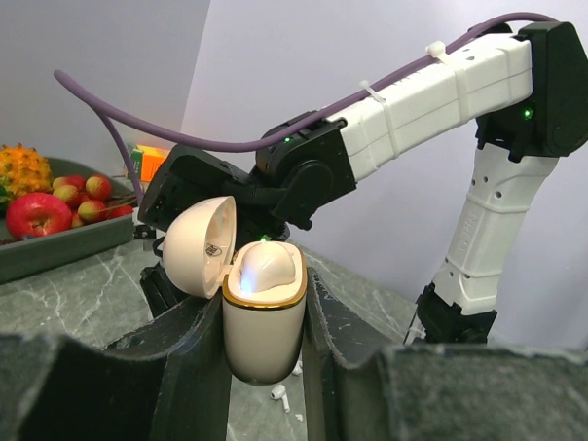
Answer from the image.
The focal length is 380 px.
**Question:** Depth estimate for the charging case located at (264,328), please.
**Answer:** The depth is 9.4 cm.

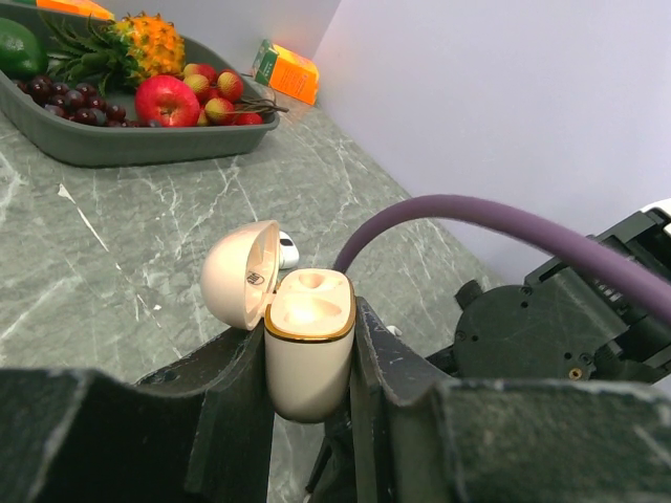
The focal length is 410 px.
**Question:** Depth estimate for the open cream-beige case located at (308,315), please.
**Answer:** The depth is 10.5 cm.

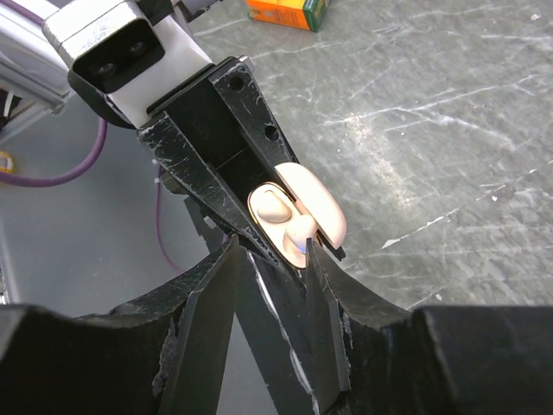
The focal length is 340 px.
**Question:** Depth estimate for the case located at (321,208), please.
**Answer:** The depth is 16.7 cm.

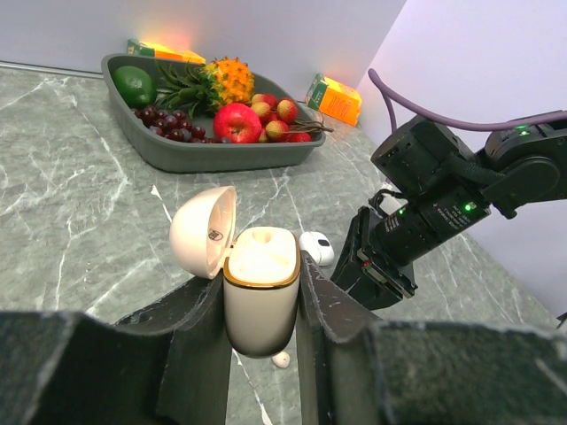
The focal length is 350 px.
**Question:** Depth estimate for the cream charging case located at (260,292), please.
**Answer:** The depth is 9.8 cm.

